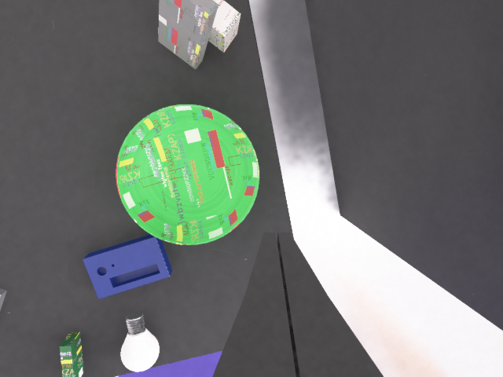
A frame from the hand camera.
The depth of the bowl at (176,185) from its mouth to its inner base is 2.5 inches.
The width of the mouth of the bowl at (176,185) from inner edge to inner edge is 7.2 inches.
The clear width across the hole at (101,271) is 0.5 inches.
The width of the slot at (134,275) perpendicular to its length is 0.6 inches.
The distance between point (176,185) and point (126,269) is 5.5 inches.
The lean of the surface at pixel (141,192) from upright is 43°.
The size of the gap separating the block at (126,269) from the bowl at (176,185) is 0.9 inches.
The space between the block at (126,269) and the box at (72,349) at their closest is 3.0 inches.
